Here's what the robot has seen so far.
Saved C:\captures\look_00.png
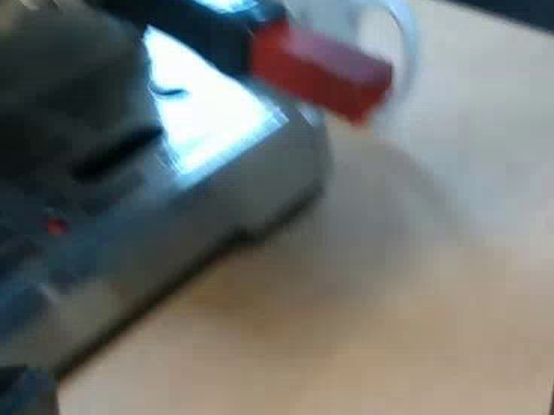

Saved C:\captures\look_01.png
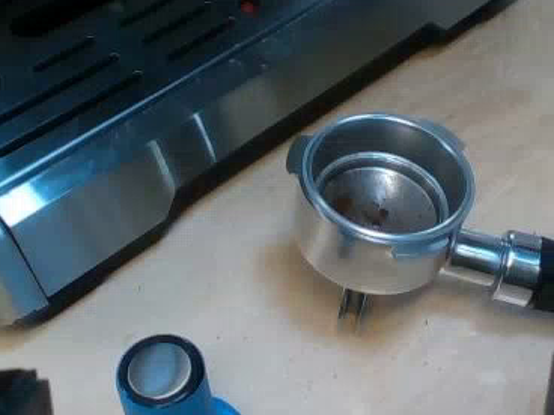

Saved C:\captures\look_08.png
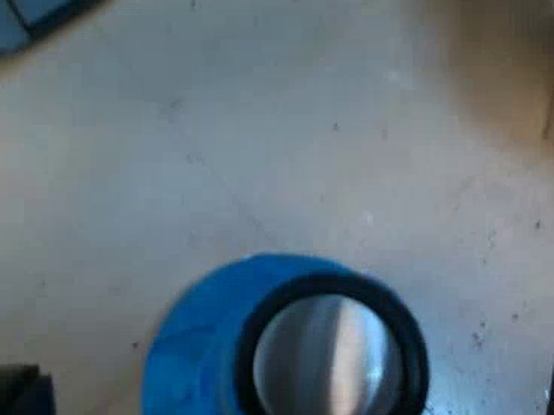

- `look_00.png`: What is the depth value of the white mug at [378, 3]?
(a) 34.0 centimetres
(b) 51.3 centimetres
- b
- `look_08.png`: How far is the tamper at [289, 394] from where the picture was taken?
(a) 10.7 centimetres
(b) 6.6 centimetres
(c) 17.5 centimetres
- a
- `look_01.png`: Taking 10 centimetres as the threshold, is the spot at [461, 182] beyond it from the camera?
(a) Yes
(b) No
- a
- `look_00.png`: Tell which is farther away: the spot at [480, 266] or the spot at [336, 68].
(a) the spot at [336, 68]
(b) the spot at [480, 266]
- b
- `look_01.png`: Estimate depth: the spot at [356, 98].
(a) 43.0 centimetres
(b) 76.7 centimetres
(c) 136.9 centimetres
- a
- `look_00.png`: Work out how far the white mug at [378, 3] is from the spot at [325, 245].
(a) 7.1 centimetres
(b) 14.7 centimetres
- b
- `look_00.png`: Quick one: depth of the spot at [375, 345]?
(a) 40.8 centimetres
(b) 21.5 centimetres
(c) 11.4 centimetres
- a
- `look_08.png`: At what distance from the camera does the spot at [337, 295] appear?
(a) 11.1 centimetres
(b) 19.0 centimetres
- a
